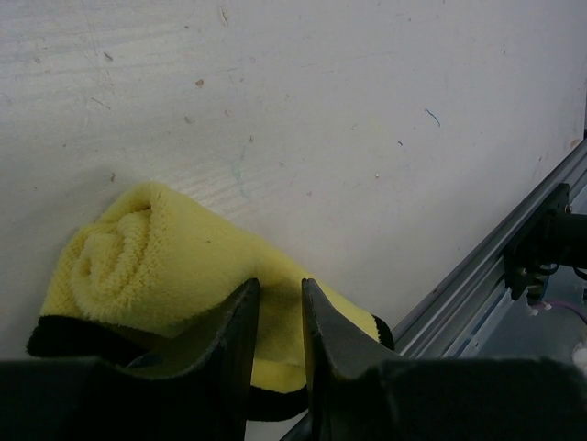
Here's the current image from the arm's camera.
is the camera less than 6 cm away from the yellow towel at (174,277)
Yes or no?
No
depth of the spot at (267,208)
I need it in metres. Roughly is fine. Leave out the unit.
0.17
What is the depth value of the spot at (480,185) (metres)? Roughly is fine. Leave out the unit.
0.32
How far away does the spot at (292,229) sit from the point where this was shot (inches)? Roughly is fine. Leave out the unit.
7
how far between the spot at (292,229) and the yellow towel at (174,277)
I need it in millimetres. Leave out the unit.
79
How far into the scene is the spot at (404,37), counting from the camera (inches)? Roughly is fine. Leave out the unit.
9
